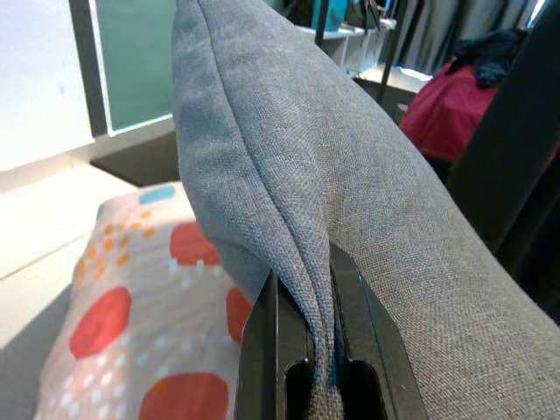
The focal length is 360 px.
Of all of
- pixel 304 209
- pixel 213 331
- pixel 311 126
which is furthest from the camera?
pixel 213 331

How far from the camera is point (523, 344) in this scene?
9.4 centimetres

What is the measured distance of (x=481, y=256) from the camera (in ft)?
0.407

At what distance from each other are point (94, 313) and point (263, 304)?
0.857ft

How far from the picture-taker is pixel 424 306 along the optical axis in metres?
0.099

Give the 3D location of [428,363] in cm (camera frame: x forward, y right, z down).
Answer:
(8.8, 3.8, 4.0)

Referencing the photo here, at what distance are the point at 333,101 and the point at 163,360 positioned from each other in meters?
0.196

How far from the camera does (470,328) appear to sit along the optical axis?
0.311ft

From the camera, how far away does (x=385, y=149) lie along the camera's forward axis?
147mm

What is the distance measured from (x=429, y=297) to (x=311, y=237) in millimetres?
43

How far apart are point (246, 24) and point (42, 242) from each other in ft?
3.605

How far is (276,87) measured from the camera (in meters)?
0.139

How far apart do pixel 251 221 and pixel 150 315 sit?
210 millimetres

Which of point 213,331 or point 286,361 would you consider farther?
point 213,331

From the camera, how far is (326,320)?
75 mm

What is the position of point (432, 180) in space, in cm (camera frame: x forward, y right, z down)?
(15.0, 6.6, -1.0)

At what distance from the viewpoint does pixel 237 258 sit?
107 millimetres

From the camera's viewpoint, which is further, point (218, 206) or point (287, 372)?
point (218, 206)

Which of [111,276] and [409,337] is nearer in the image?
[409,337]

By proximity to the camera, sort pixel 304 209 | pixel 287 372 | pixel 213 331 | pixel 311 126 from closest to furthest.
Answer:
pixel 287 372
pixel 304 209
pixel 311 126
pixel 213 331

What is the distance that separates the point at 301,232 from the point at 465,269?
0.063 metres

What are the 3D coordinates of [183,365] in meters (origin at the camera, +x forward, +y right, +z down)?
(0.224, -0.061, 0.103)

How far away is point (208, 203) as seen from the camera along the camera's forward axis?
0.117 meters
